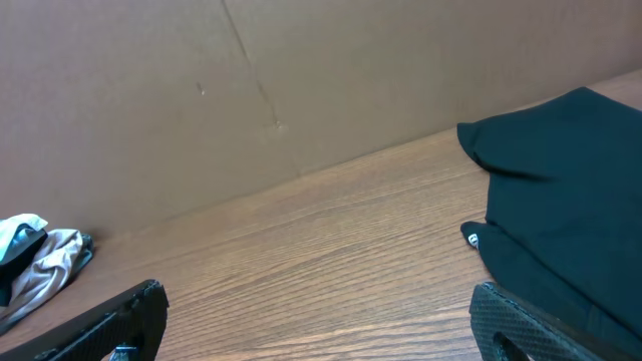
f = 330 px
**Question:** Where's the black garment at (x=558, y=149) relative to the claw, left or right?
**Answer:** right

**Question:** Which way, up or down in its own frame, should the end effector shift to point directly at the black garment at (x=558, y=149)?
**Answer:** down

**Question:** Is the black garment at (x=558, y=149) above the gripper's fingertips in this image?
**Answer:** yes

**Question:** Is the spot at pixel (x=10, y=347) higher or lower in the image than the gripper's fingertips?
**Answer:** lower

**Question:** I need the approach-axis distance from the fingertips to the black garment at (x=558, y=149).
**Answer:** 30.8cm

